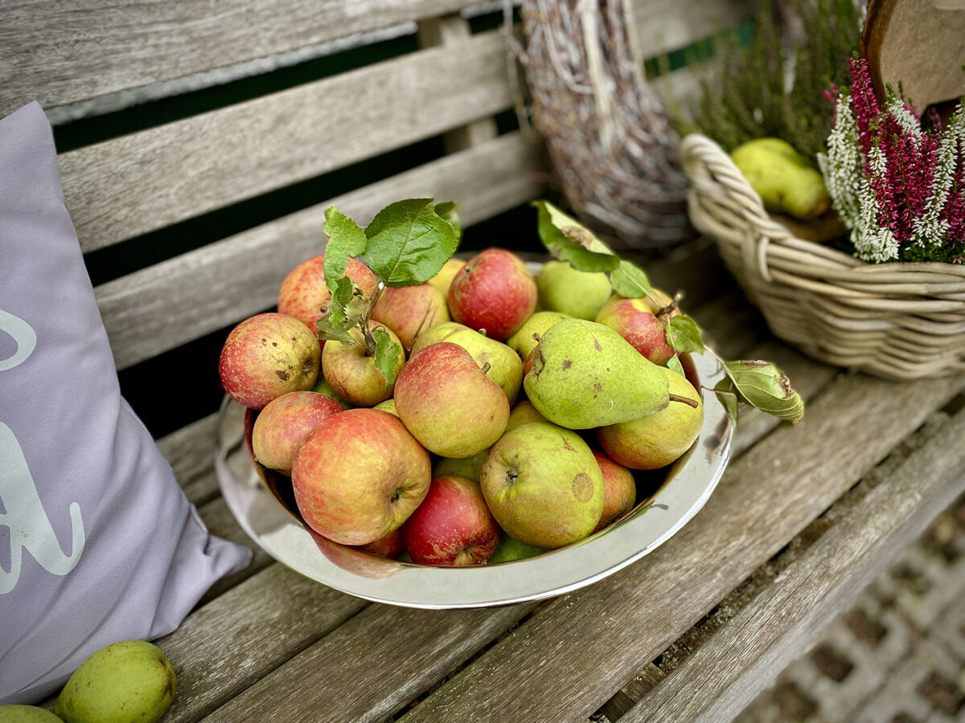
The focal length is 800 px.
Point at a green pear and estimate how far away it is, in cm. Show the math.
Pixel: (593, 377)
Endpoints: (532, 363), (667, 394)
Size in the image = √((667 − 532)² + (394 − 363)²) = 139 px
Real size ≈ 8.3 cm
Distance from the camera = focal length × real size ÷ size in the image = 800 × 8.3 ÷ 139 = 47.8 cm
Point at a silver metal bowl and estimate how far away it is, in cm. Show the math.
Pixel: (484, 580)
Endpoints: (249, 534), (708, 496)
Size in the image = √((708 − 249)² + (534 − 496)²) = 461 px
Real size ≈ 27.8 cm
Distance from the camera = focal length × real size ÷ size in the image = 800 × 27.8 ÷ 461 = 48.2 cm
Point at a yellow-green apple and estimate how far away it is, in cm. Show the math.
Pixel: (359, 476)
Endpoints: (302, 516), (413, 438)
Size in the image = √((413 − 302)² + (516 − 438)²) = 136 px
Real size ≈ 7.9 cm
Distance from the camera = focal length × real size ÷ size in the image = 800 × 7.9 ÷ 136 = 46.5 cm
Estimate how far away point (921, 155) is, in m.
0.57
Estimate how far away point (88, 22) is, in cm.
60.6
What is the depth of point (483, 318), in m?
0.56
